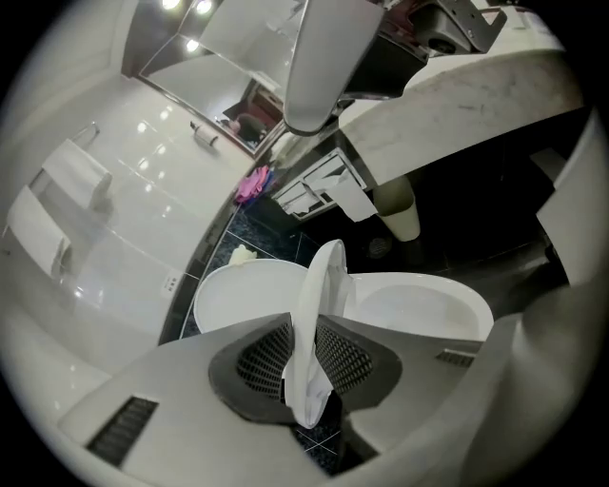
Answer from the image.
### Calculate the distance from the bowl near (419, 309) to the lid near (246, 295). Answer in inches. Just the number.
20.2

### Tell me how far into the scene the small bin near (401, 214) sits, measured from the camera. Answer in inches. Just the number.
23.2

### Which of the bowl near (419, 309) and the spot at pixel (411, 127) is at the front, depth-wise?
spot at pixel (411, 127)

